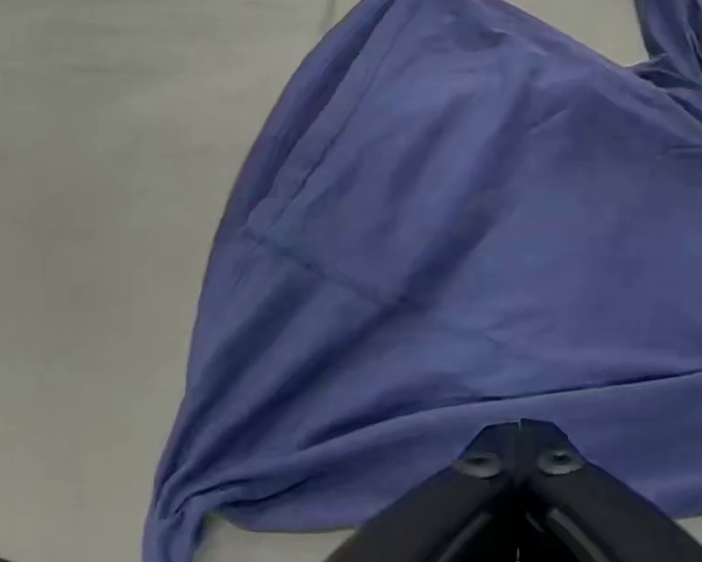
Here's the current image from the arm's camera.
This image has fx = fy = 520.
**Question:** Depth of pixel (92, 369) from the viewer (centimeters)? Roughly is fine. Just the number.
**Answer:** 25

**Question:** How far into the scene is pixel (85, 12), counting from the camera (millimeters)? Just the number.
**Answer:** 315

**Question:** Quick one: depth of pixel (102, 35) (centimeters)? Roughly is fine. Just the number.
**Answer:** 31

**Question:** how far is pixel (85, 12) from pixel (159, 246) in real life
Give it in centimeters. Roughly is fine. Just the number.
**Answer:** 19

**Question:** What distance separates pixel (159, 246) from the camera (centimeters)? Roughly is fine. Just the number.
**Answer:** 27

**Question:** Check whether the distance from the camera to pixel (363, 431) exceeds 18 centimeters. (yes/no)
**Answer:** yes

